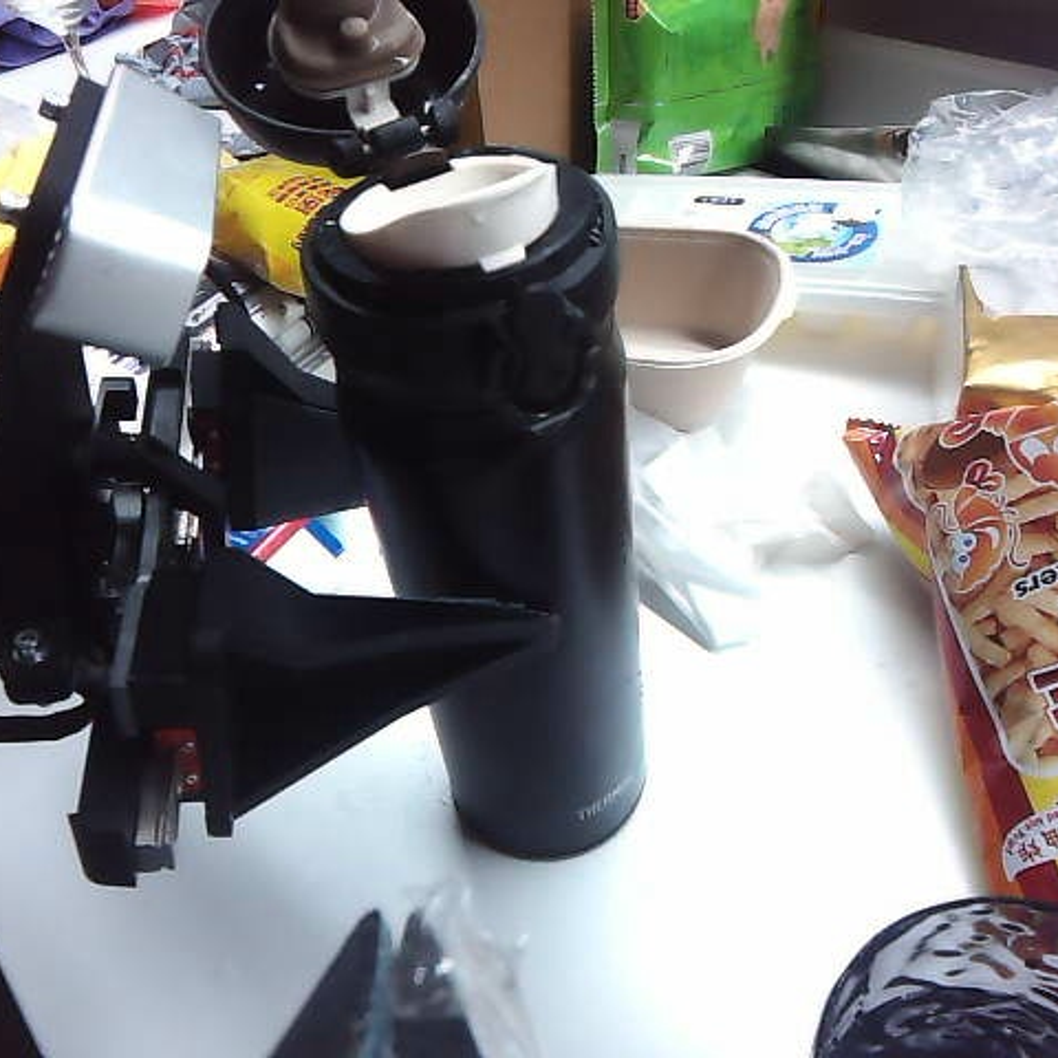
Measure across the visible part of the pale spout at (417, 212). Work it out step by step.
True size: about 4.1 cm
Edge pixels: (342, 212), (556, 212)
Size in pixels = 556 - 342 = 214 px
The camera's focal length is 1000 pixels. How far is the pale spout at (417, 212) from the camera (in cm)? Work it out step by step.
Distance = focal length * true size / size in pixels = 1000 * 4.1 / 214 = 19.2 cm
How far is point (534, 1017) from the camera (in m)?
0.281
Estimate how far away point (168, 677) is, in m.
0.181
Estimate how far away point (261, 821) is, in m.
0.338
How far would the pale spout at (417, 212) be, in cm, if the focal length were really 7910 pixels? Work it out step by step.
Distance = focal length * true size / size in pixels = 7910 * 4.1 / 214 = 151.5 cm
